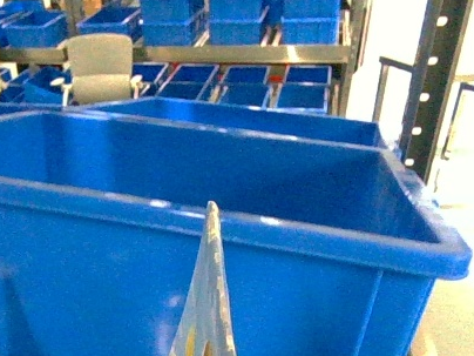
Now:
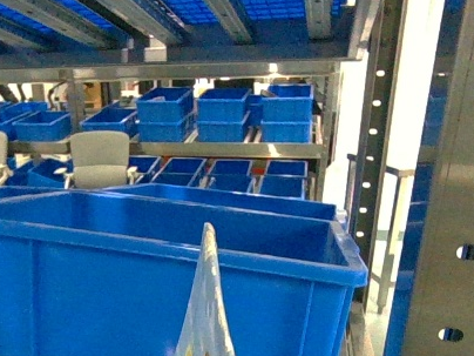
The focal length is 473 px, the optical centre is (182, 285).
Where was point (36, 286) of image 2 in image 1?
out of view
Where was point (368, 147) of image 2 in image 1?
[433, 45]
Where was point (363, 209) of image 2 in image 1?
[417, 130]
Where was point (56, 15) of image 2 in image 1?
out of view
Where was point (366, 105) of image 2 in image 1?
out of view
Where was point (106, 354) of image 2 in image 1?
[73, 353]
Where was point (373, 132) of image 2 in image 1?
[442, 22]
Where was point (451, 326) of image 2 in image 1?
out of view
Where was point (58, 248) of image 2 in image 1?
out of view
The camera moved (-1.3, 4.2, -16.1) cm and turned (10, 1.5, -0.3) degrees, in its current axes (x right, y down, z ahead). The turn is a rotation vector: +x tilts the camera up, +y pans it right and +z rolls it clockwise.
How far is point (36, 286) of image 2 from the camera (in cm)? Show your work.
Same point in image 1: out of view, so can't triangulate
Depth ≈ 51.1 cm
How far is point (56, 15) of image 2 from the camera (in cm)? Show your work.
Same point in image 1: out of view, so can't triangulate
Depth ≈ 82.7 cm
